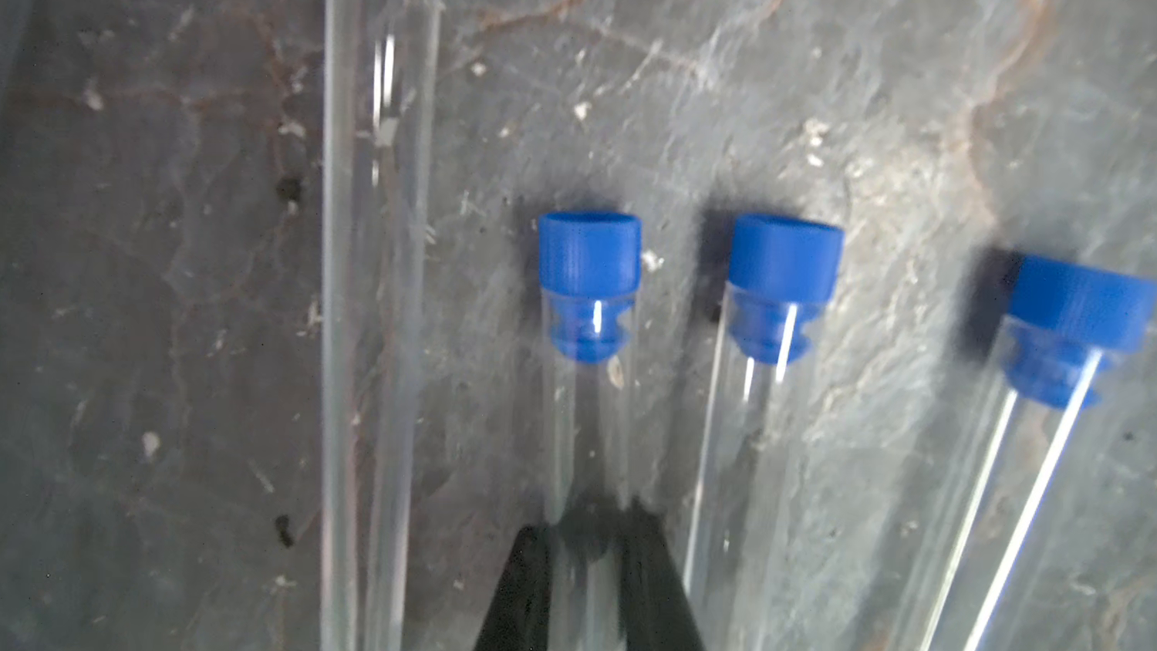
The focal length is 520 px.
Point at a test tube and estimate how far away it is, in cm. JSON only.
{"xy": [1076, 321], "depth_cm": 7.5}
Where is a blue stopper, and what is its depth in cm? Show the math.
Location: (787, 253)
Edge pixels: (765, 363), (792, 218)
Size in pixels = √((792 - 765)² + (363 - 218)²) = 147 px
True size ≈ 2.2 cm
Distance from the camera = focal length × true size / size in pixels = 520 × 2.2 / 147 = 7.8 cm
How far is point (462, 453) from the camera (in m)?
0.09
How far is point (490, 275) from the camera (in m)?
0.09
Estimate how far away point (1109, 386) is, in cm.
8.9
